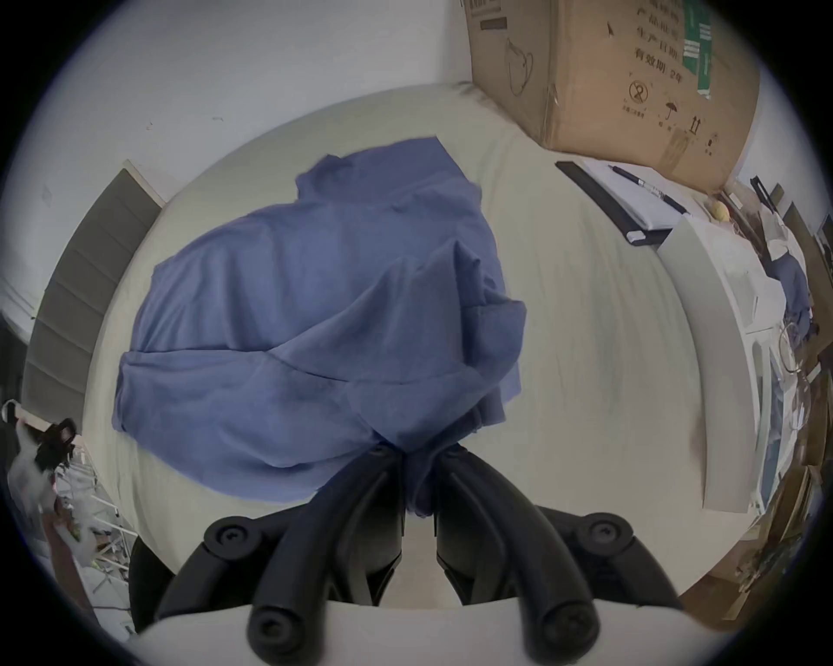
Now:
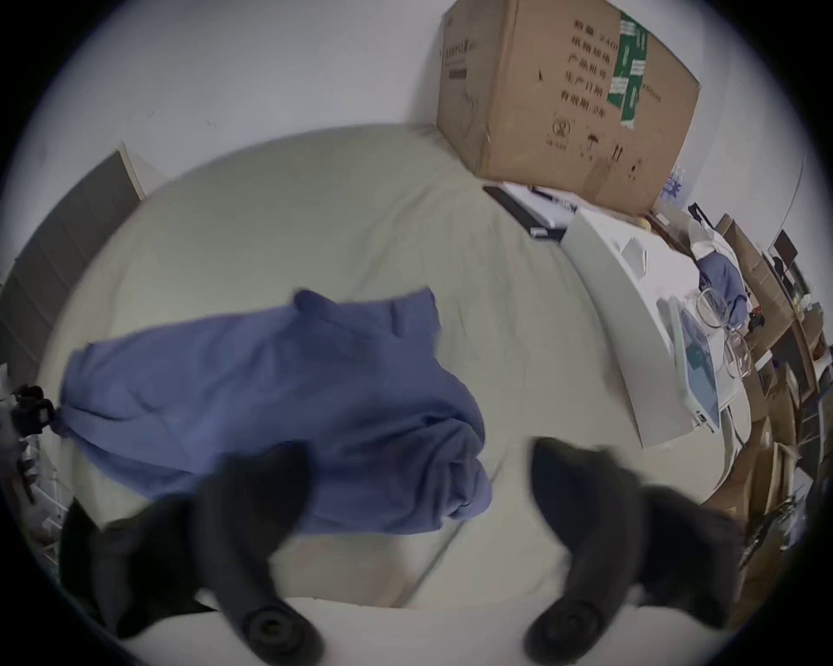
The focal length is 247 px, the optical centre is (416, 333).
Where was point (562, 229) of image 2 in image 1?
[661, 232]
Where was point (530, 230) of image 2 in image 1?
[626, 234]
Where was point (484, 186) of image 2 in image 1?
[557, 162]
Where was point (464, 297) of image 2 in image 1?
[565, 351]
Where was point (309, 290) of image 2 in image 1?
moved
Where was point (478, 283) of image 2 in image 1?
[580, 326]
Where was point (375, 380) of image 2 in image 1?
hidden
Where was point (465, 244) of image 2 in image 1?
[558, 260]
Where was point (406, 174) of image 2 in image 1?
[459, 149]
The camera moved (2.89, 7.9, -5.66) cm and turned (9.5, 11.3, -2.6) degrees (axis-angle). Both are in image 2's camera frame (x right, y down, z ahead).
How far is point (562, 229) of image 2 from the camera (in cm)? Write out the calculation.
Same point in image 1: (661, 232)
Lens distortion: too large to triangulate
Depth ≈ 29.5 cm
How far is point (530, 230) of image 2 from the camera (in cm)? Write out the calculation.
Same point in image 1: (626, 234)
Lens distortion: too large to triangulate
Depth ≈ 29.8 cm
